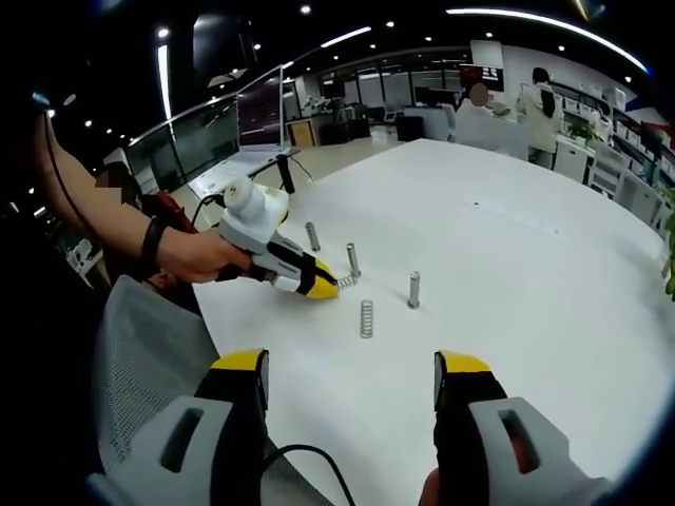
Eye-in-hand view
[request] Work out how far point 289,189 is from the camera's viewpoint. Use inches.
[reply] Point 289,189 sits about 31.0 inches away.
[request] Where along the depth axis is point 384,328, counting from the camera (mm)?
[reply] 272 millimeters from the camera.
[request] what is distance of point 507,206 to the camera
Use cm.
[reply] 43.6 centimeters, roughly.
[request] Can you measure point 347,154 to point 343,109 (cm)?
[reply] That's roughly 175.7 centimeters.
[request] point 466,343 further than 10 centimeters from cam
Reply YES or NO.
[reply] YES
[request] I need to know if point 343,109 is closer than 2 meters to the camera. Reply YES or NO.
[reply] NO
